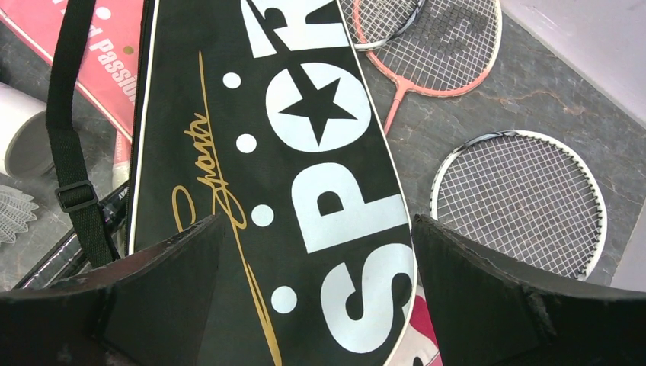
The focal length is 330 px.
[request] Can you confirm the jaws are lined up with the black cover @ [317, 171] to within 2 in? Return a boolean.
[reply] False
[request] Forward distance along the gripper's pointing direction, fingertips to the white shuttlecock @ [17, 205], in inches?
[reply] It's 3.3 in.
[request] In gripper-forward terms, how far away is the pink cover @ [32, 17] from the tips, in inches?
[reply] 8.4 in forward.
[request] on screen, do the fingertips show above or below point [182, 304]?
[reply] The fingertips appear above point [182, 304] in the picture.
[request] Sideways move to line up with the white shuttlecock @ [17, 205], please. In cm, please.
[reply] Looks like 26.5 cm left.
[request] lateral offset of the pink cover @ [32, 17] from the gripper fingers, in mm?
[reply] From here, 251 mm left.
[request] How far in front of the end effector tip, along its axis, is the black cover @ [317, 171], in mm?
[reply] That'd be 120 mm.
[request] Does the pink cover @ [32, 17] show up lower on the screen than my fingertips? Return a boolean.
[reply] False.
